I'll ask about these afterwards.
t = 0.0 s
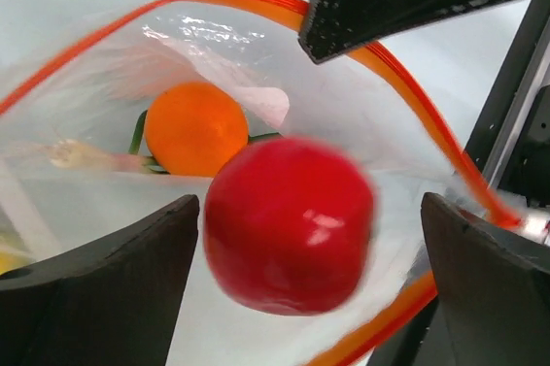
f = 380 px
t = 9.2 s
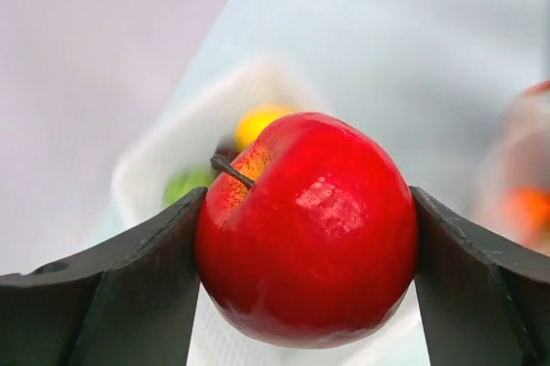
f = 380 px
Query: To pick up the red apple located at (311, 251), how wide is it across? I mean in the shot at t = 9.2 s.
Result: About 72 millimeters
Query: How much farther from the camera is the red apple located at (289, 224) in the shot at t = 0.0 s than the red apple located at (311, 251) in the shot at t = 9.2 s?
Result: 26 millimeters
